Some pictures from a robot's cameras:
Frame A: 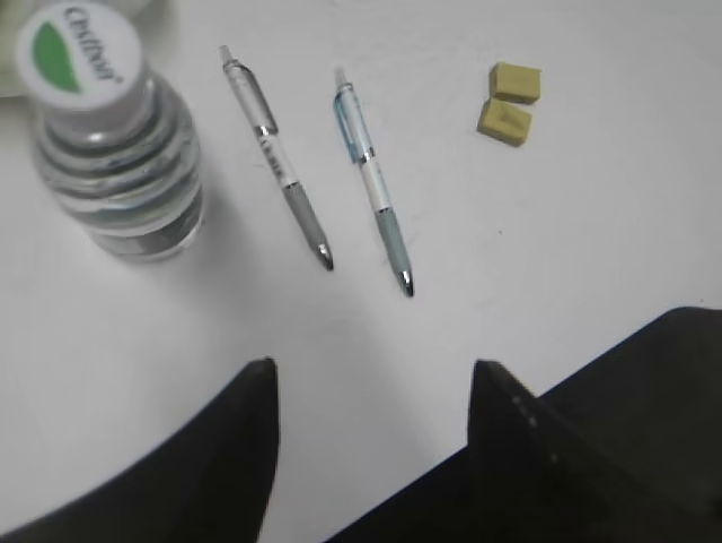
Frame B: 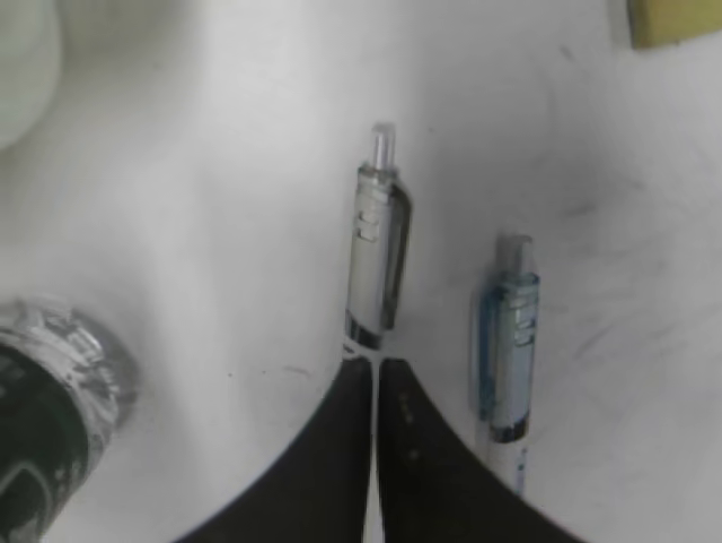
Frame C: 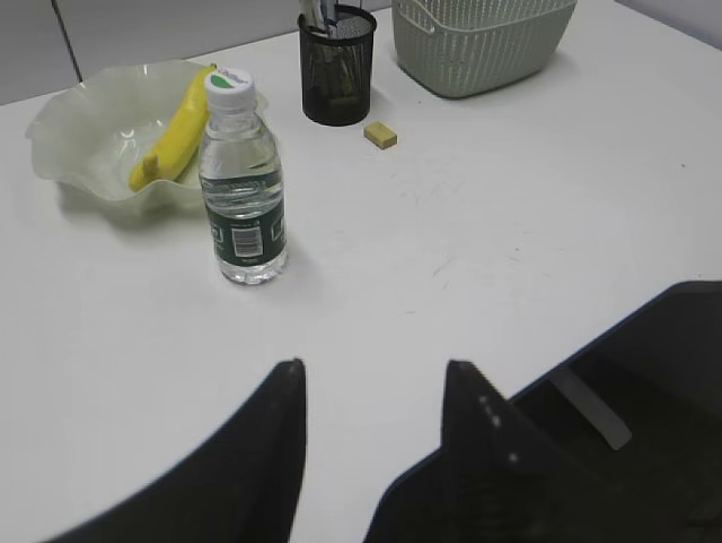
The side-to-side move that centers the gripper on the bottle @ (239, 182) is 8.7 cm to the left.
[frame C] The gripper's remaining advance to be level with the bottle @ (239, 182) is 26.7 cm.
